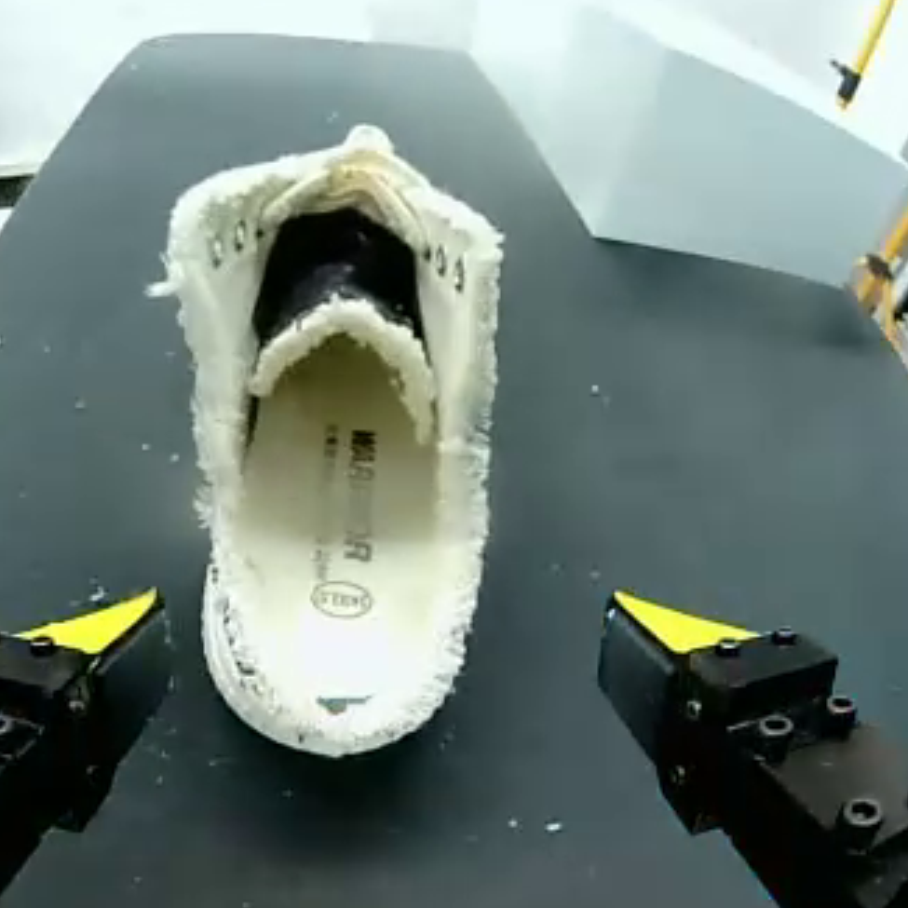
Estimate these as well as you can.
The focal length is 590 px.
Does the shoe near [336, 283] fit in 13 centimetres of space side to side?
yes
From this vantage point, how far off is the shoe near [336, 283] in centimetres? No need to be exact. Use a full sentence.
The range from the camera to the shoe near [336, 283] is 18 centimetres.
